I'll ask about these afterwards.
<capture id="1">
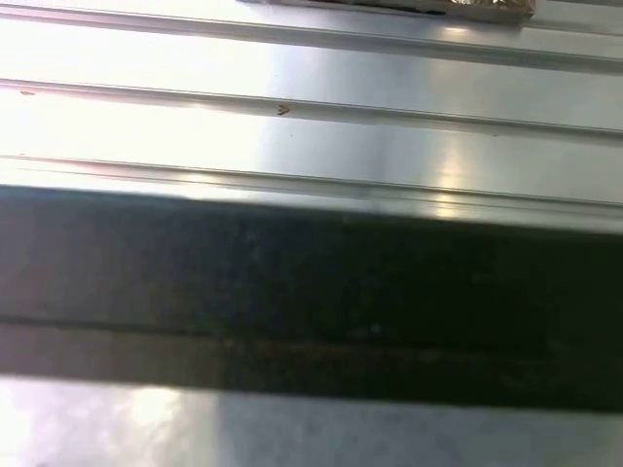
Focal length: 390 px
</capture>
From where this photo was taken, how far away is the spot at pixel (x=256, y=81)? around 20.3 cm
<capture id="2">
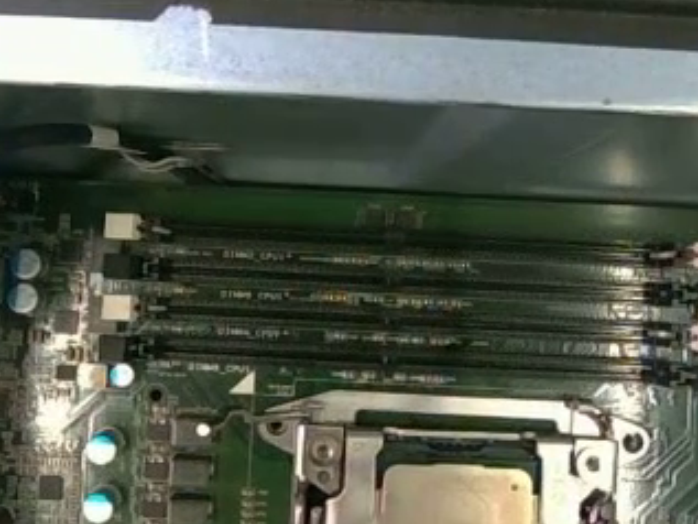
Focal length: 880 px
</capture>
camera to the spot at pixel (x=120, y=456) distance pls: around 22.7 cm
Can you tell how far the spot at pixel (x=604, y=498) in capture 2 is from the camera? around 23.2 cm
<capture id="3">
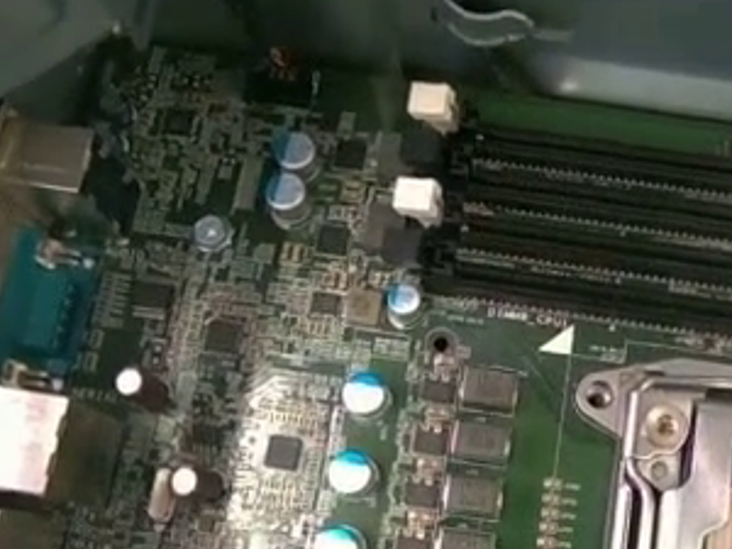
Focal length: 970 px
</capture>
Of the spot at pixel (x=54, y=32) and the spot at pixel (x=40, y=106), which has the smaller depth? the spot at pixel (x=54, y=32)
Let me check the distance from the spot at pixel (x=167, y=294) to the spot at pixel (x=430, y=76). around 7.1 cm
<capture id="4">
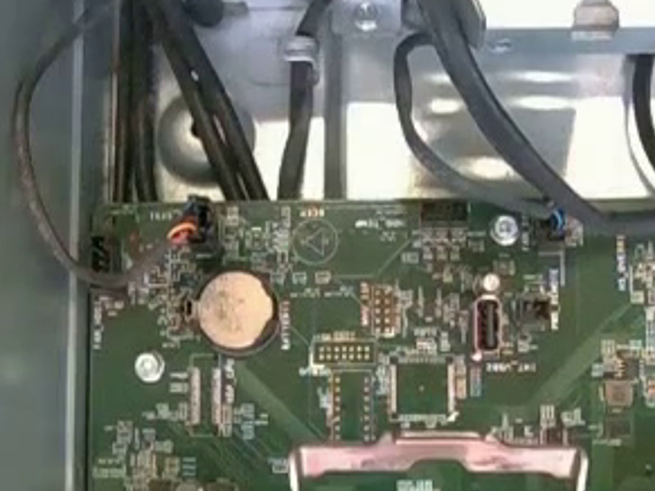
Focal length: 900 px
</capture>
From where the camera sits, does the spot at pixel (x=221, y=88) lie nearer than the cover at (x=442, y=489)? no
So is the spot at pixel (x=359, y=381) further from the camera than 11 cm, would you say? yes
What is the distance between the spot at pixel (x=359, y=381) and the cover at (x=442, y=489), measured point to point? around 3.6 cm
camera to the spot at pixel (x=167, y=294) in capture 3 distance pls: around 20.0 cm
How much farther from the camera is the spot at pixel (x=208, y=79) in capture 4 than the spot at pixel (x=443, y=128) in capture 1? 5.5 cm
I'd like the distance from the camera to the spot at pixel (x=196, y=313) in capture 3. around 19.9 cm
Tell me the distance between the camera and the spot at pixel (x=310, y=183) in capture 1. around 19.5 cm
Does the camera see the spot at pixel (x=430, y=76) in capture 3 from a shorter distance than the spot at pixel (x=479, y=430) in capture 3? no
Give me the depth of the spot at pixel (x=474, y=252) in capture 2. around 23.5 cm
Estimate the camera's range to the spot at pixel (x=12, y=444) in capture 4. around 19.9 cm
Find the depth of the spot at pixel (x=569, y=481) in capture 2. around 23.0 cm
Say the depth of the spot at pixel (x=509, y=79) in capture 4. around 26.0 cm
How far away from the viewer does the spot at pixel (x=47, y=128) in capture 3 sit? around 18.5 cm
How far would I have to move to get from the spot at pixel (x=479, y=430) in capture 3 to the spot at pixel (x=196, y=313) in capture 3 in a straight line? around 6.2 cm
